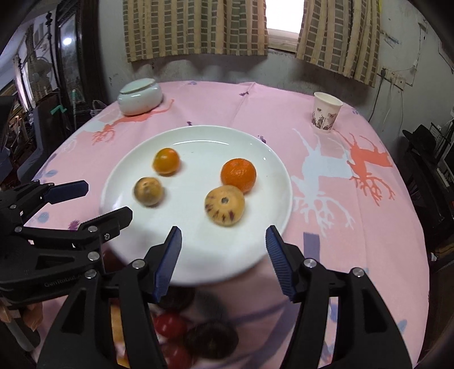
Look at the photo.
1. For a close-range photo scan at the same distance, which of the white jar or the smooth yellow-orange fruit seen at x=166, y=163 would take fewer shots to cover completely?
the smooth yellow-orange fruit
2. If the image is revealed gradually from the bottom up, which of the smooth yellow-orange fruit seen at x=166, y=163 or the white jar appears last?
the white jar
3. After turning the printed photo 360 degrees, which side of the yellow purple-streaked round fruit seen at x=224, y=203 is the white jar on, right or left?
left
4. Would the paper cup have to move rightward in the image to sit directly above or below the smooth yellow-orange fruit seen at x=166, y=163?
no
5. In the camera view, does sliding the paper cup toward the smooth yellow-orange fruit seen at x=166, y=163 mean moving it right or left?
left
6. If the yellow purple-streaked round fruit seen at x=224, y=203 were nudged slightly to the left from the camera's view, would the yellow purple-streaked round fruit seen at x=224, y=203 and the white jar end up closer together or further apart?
closer together
